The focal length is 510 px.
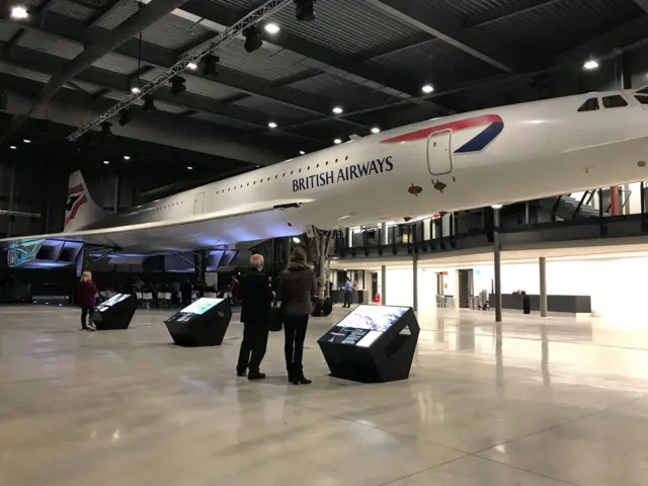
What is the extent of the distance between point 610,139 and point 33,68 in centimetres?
1547

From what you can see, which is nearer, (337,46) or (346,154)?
(346,154)

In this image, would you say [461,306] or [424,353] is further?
[461,306]

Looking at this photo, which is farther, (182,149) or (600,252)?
(182,149)

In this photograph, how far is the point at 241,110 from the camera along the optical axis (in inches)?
771

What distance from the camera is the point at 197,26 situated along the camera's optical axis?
43.7 ft

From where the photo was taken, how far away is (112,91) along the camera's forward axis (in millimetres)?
18438

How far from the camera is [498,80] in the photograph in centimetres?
1507

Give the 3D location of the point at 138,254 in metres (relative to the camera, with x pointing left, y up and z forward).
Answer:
(8.71, -0.55, 23.72)

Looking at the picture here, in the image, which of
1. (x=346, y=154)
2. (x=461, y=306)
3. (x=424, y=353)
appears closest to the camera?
(x=424, y=353)

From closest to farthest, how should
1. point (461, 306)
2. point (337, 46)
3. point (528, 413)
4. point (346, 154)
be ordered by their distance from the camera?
1. point (528, 413)
2. point (346, 154)
3. point (337, 46)
4. point (461, 306)

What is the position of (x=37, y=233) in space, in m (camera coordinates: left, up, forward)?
(17.07, 0.57, 30.20)

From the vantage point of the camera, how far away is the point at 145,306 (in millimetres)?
23766

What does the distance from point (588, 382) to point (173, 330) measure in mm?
6724

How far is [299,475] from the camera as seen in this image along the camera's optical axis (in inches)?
119

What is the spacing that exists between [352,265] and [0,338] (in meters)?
21.1

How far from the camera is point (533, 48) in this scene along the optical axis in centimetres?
1415

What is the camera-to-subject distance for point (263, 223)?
549 inches

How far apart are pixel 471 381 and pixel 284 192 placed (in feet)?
26.2

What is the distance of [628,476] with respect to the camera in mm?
3025

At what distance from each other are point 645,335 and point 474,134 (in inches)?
276

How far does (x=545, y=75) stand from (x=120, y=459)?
1549cm

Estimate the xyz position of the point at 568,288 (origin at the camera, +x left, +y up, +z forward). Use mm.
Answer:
(-11068, -2039, 22906)
